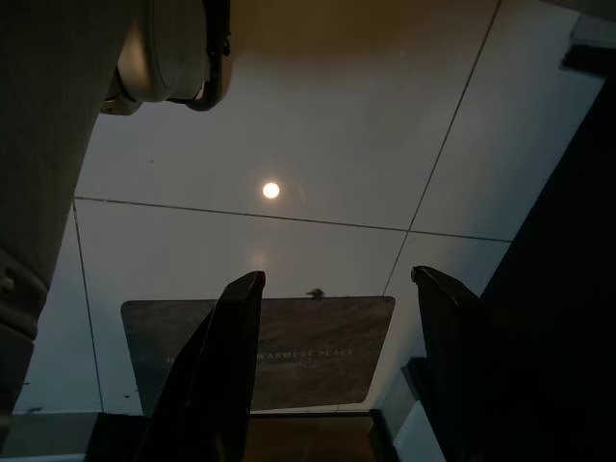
Query: Please compute the straight-line distance between pixel x=295, y=74 and pixel x=451, y=287. Use centimetres. Roughly is fine.
Result: 52
Query: Can you tell me which is farther away, pixel x=269, y=135 or pixel x=421, y=242?
Result: pixel x=421, y=242
Query: Let me know the depth of pixel x=451, y=287. Use centimetres. Roughly is fine.
Result: 9
Query: Can you tell me whether pixel x=295, y=74 or pixel x=347, y=201 is closer to the camera?
Result: pixel x=295, y=74
Query: How far into the scene is pixel x=217, y=234, counting from the camera, in centimetres? Roughly is fine.
Result: 68
Query: distance from pixel x=269, y=135 to pixel x=347, y=201, in centimetres? Roughly is fine.
Result: 19
Query: What is the depth value of pixel x=333, y=195, in centimetres? Roughly is fine.
Result: 68
